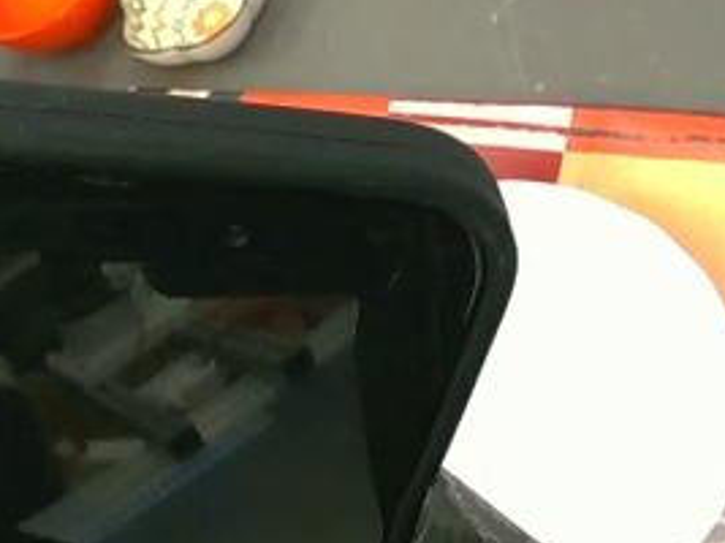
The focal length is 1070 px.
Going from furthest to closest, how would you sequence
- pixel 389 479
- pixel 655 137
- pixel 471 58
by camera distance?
pixel 471 58 > pixel 655 137 > pixel 389 479

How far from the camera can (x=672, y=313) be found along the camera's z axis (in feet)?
1.475

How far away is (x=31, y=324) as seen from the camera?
0.111 meters

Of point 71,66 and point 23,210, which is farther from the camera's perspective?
point 71,66

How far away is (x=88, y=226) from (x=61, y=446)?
1.26 inches

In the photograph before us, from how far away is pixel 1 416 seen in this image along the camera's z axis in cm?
11.8

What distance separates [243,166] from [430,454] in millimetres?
47

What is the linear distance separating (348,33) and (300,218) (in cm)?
52.9

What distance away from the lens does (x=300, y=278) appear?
0.112m

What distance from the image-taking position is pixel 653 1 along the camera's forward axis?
1.841 ft

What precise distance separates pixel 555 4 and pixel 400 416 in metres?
0.487

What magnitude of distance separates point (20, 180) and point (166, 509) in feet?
0.167

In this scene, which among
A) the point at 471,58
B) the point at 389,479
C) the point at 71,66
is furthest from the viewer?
the point at 71,66

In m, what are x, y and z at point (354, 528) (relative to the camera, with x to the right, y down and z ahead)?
(-0.001, 0.033, 0.138)

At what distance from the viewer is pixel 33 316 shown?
11.0 centimetres

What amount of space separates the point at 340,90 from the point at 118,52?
165mm

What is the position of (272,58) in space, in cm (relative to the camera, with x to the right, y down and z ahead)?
(-5.4, -12.4, 63.2)

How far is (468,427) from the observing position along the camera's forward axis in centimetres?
47.5

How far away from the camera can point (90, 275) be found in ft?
0.355

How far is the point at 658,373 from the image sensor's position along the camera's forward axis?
0.446 m

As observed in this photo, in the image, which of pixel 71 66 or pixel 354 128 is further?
pixel 71 66

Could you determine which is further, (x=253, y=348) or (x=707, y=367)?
(x=707, y=367)

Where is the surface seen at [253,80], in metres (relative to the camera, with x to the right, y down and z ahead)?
(-0.065, -0.111, 0.629)
